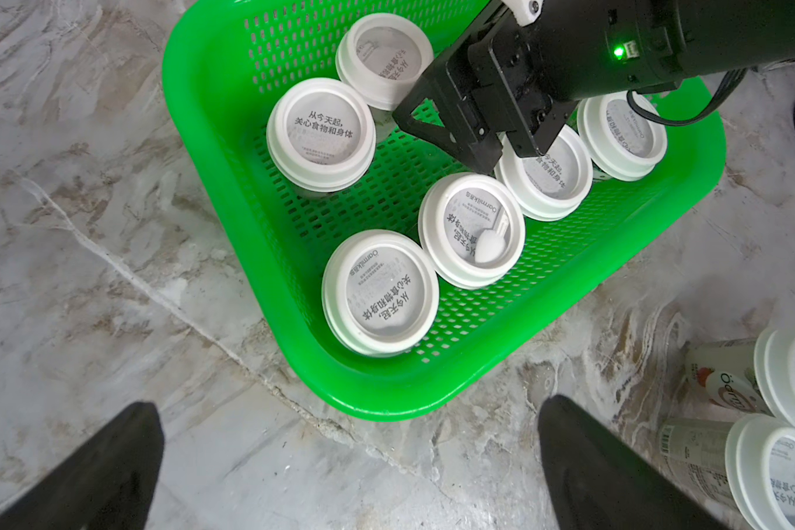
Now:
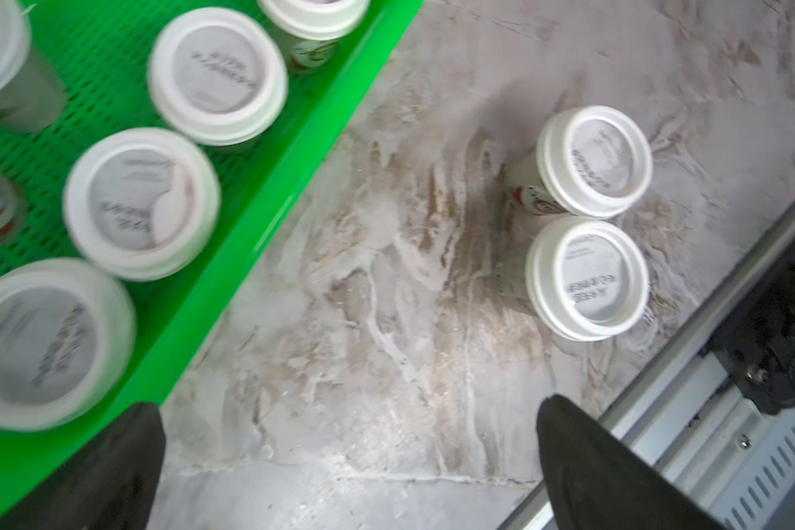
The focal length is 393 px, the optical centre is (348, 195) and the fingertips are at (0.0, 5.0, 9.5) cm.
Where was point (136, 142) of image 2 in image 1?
[487, 185]
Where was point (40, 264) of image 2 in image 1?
[397, 235]
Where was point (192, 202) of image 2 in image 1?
[506, 247]
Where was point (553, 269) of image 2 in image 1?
[761, 458]
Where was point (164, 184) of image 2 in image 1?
[490, 223]
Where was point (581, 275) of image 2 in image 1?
[779, 475]
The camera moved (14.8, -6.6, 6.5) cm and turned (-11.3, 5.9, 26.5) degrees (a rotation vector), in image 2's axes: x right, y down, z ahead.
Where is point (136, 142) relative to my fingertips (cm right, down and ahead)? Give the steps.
Match in image 1: (487, 185)
Lens distortion: small
With the camera's turn undone = (487, 185) rotated by (11.3, -5.9, -26.5) degrees = (412, 57)
Shift in x = 412 − 136 = 276 px
Pixels from centre = 412 − 348 = 64 px
Depth = (focal length × move right − pixels from centre × move ahead) / shift = (393 × 14.8 − 64 × 6.5) / 276 = (5816.4 − 416) / 276 = 5400.4 / 276 = 19.6 cm
Right of the camera = (x − centre x) × depth / focal length = (136 − 348) × 19.6 / 393 = -10.6 cm
Down from the camera = (y − centre y) × depth / focal length = (142 − 195) × 19.6 / 393 = -2.6 cm
From the fingertips = (right, down, depth) − fingertips = (-10.6, -2.6, 19.6) − (0.0, 5.0, 9.5) = (-10.6, -7.6, 10.1) cm
Between the fingers? no
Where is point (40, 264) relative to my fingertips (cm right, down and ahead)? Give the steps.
Match in image 1: (397, 235)
Lens distortion: small
With the camera's turn undone = (397, 235) rotated by (11.3, -5.9, -26.5) degrees = (353, 143)
Shift in x = 353 − 40 = 313 px
Pixels from centre = 353 − 348 = 5 px
Depth = (focal length × move right − pixels from centre × move ahead) / shift = (393 × 14.8 − 5 × 6.5) / 313 = (5816.4 − 32.5) / 313 = 5783.9 / 313 = 18.5 cm
Right of the camera ≈ -14.5 cm
Down from the camera ≈ 3.0 cm
From the fingertips = (right, down, depth) − fingertips = (-14.5, 3.0, 18.5) − (0.0, 5.0, 9.5) = (-14.5, -2.0, 9.0) cm
Between the fingers? no
